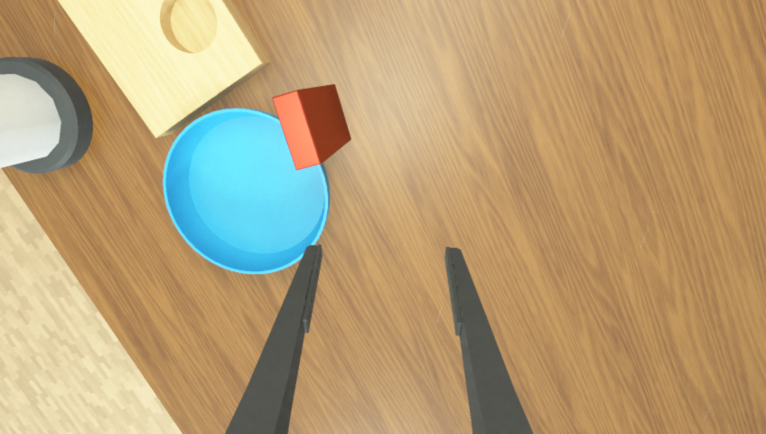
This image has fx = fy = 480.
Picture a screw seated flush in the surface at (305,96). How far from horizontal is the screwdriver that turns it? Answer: 0°
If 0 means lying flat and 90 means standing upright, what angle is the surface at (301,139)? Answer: 0°
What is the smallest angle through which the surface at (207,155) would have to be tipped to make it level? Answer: 0°
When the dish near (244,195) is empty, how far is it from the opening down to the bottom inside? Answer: 1 inch
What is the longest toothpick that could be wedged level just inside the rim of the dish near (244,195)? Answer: 5 inches
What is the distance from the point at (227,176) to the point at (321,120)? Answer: 5 inches
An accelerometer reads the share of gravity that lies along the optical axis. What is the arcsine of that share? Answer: 72°
